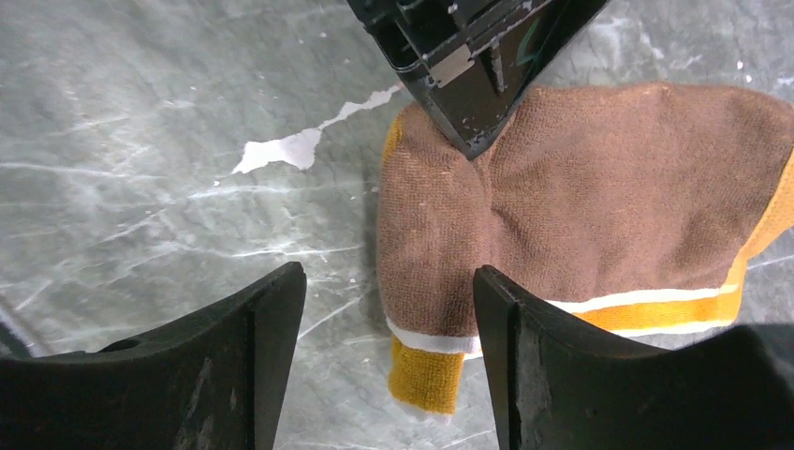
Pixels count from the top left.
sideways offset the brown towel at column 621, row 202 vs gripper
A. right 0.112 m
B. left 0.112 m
A.
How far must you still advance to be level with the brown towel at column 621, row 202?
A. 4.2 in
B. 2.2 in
B.
